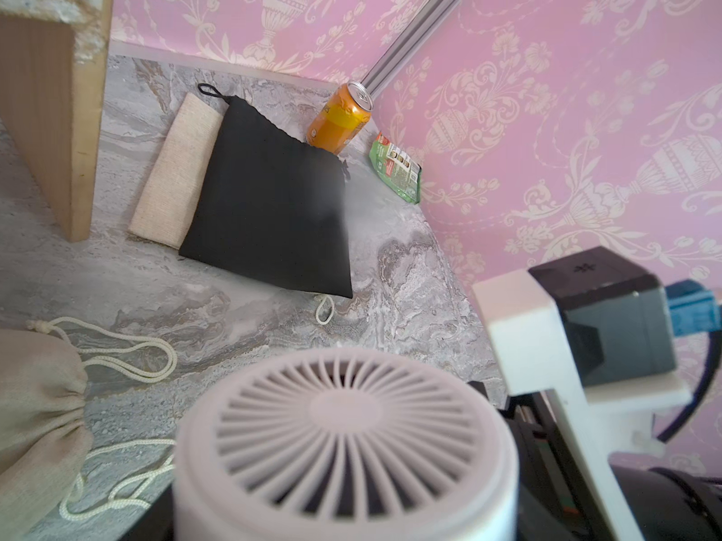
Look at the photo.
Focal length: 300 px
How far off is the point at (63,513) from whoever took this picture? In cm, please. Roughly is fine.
20 cm
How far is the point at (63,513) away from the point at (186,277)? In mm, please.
186 mm
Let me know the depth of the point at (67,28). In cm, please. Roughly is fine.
12 cm
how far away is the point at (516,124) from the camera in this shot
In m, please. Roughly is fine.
0.62 m
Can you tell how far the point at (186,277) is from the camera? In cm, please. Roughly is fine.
31 cm
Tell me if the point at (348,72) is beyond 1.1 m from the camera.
no
